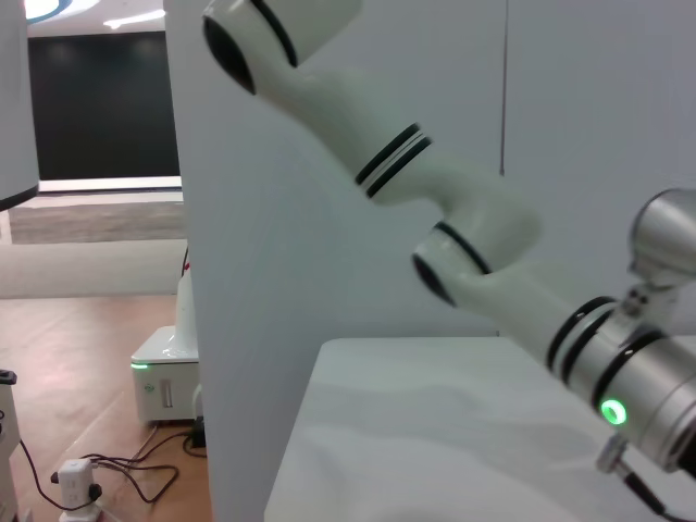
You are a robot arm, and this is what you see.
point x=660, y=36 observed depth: 72 centimetres
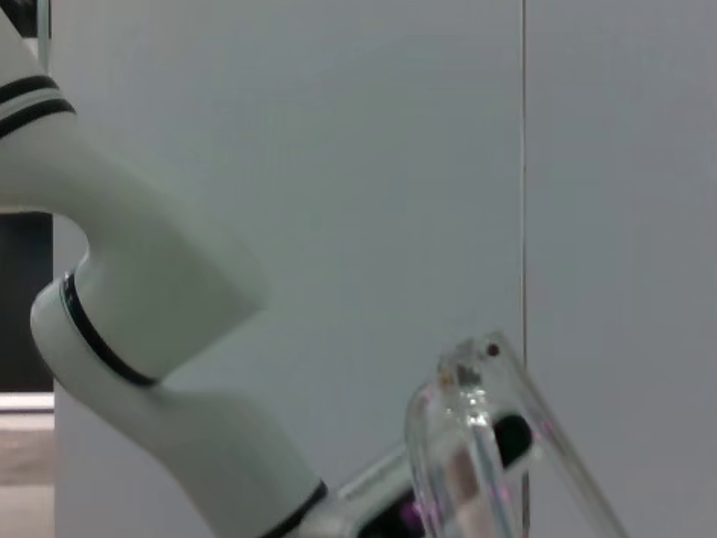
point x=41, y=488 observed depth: 473 centimetres
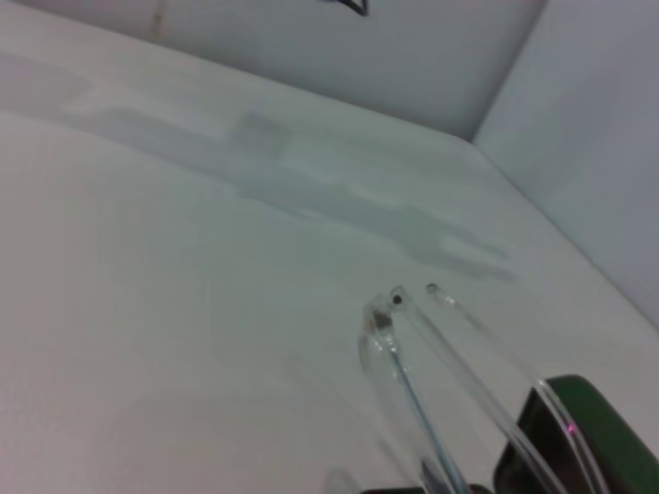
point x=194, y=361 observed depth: 26 centimetres
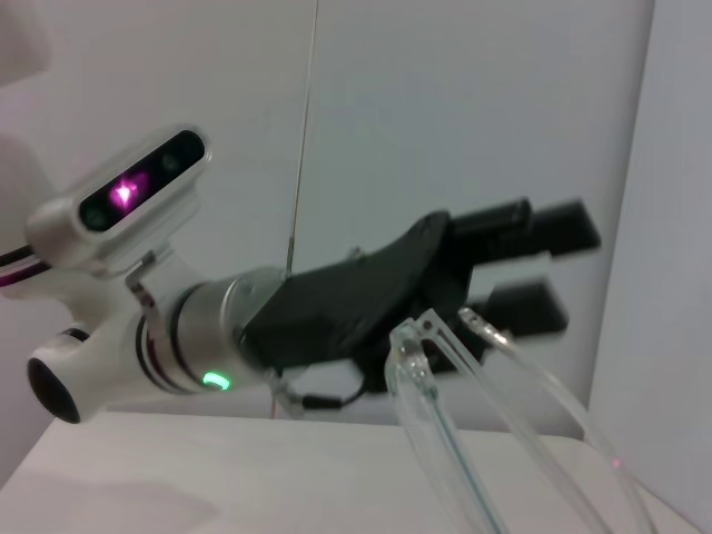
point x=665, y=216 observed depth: 68 centimetres
